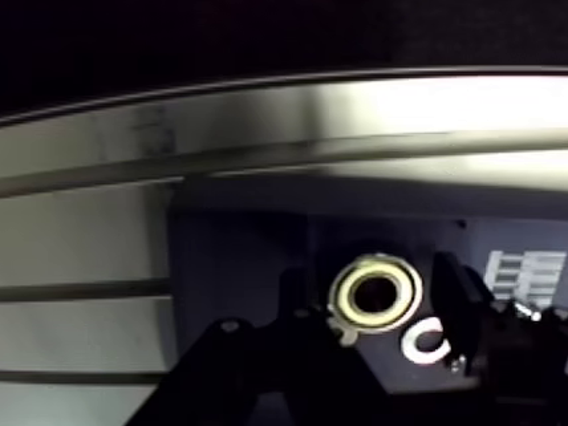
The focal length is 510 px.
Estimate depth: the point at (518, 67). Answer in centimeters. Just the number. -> 16.6
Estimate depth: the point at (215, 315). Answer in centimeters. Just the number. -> 19.2
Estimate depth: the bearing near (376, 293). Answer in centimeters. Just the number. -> 18.0
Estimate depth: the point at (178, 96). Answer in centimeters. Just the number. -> 16.9
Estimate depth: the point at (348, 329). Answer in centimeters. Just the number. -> 19.3
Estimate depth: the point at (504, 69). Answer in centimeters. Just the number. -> 16.6
